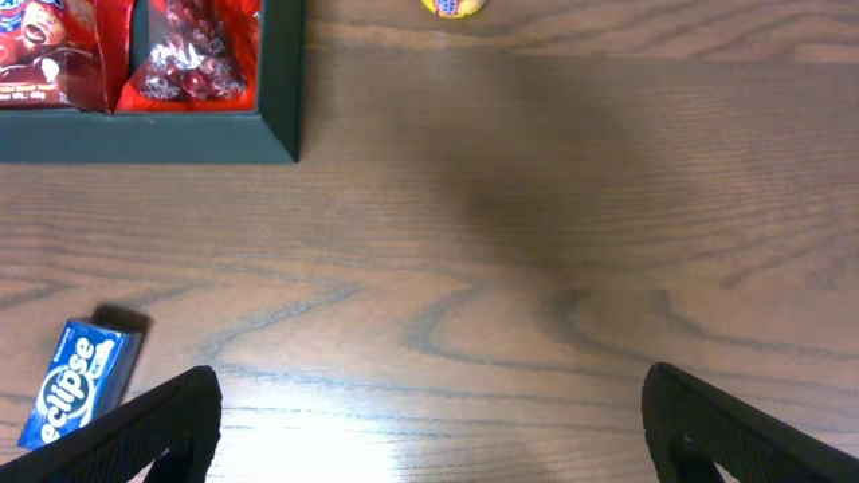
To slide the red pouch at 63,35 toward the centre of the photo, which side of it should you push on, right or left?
left
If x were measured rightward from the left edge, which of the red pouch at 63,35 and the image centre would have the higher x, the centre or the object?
the centre
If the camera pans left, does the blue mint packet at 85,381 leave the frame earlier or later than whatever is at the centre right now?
later
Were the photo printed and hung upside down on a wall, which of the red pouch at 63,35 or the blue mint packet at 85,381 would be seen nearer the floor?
the red pouch
